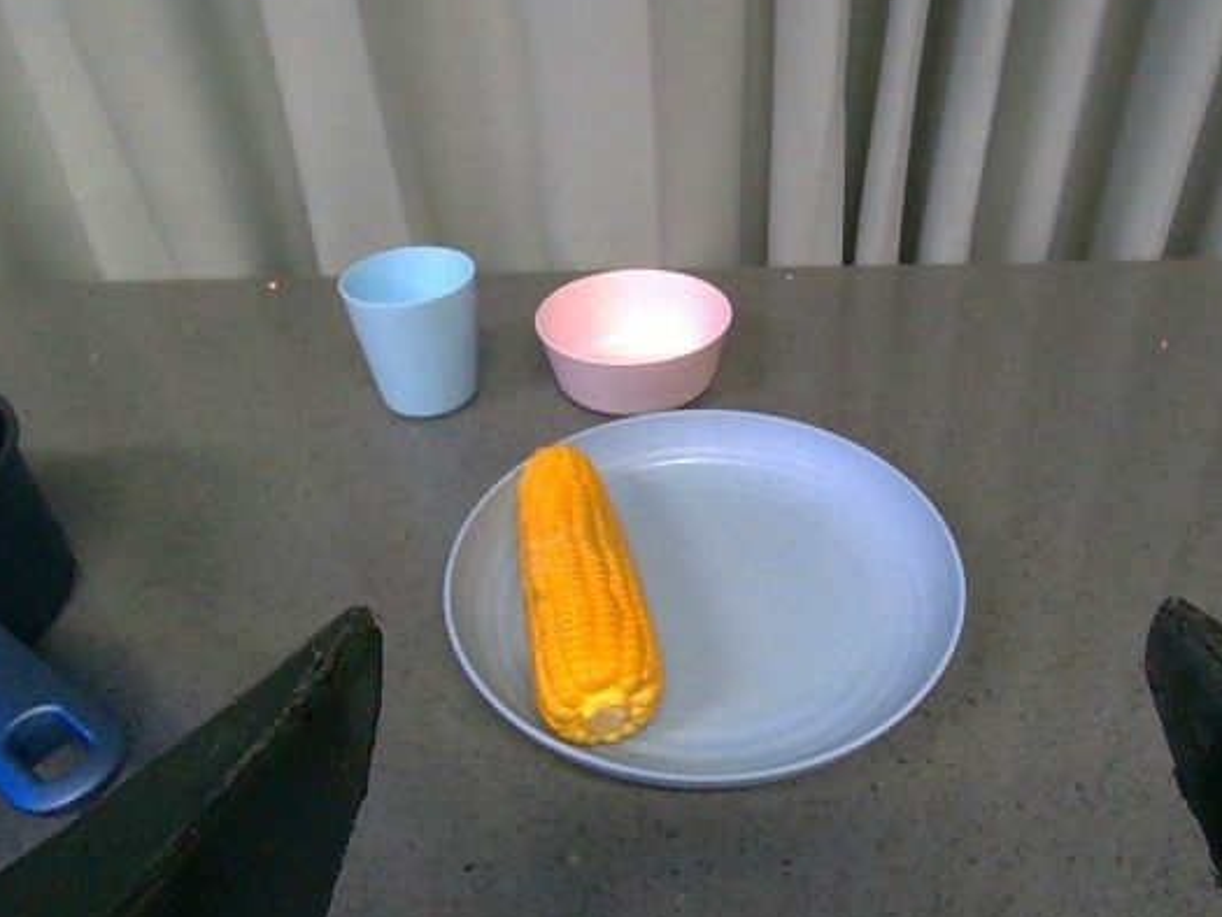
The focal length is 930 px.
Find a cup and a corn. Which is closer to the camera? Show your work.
Cup: at (401, 317), depth ≈ 49.6 cm
Corn: at (594, 643), depth ≈ 33.9 cm
Comparison: 33.9 < 49.6
Closer: corn
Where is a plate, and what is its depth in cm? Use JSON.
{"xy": [801, 566], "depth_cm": 42.8}
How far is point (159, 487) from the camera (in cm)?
49.0
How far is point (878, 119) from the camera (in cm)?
65.1
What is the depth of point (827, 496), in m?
0.459
